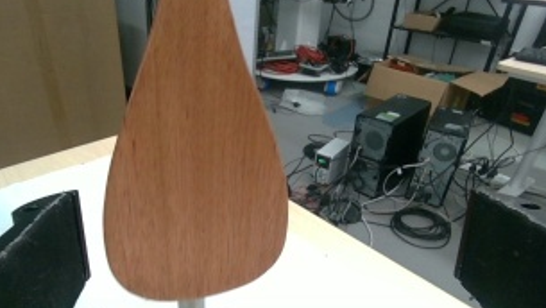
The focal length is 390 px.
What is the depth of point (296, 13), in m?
2.790
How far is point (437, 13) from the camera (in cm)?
260.1
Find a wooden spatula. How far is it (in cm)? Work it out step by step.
Location: (196, 194)
Endpoints: (119, 137), (273, 137)
Size in the image = 273 − 119 = 154 px
Actual size ≈ 5.6 cm
Depth = focal length × actual size / size in the image = 390 × 5.6 / 154 = 14.2 cm
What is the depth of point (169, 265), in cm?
16.1
